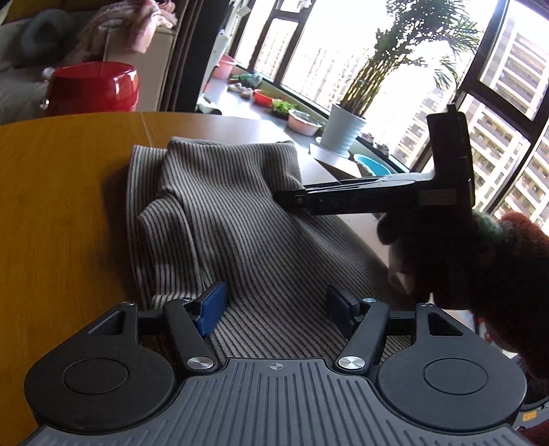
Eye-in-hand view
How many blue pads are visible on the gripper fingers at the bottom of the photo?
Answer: Two
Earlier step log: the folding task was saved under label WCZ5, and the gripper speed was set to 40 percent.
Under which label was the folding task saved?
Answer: WCZ5
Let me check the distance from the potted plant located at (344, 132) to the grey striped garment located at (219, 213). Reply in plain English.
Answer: The potted plant located at (344, 132) and the grey striped garment located at (219, 213) sit about 1901 mm from each other.
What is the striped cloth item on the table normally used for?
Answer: Wearing as clothing
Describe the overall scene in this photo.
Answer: A grey striped garment lies partly folded on a wooden table, with a black gripper in the foreground and another black device held at the right. Behind the table are large windows, a tall plant in a pale pot and a rounded red object. Tall buildings can be seen outside.
